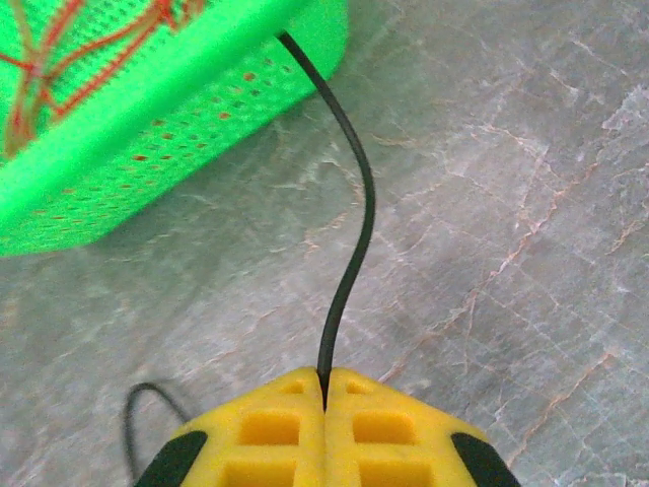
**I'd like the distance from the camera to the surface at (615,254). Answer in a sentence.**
The surface at (615,254) has a depth from the camera of 147 millimetres.

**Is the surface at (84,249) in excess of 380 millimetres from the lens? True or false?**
false

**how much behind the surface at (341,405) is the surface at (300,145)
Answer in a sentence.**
The surface at (300,145) is farther from the camera than the surface at (341,405) by 117 millimetres.

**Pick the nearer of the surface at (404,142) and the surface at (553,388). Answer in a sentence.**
The surface at (404,142) and the surface at (553,388) differ in depth, and the closer of them is the surface at (553,388).

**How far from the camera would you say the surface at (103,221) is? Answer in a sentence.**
The z-distance from the camera to the surface at (103,221) is 186 millimetres.

